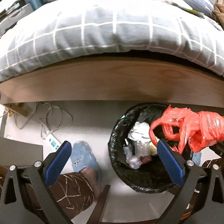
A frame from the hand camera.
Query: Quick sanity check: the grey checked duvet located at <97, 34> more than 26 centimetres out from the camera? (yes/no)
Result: no
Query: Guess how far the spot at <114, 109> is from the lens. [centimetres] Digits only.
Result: 59.9
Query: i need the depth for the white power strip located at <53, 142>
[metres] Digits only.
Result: 0.527
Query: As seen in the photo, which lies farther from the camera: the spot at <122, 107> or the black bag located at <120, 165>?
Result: spot at <122, 107>
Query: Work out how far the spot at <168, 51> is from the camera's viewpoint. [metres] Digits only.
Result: 0.132
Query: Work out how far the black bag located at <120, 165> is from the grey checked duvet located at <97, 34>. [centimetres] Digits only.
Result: 31.3
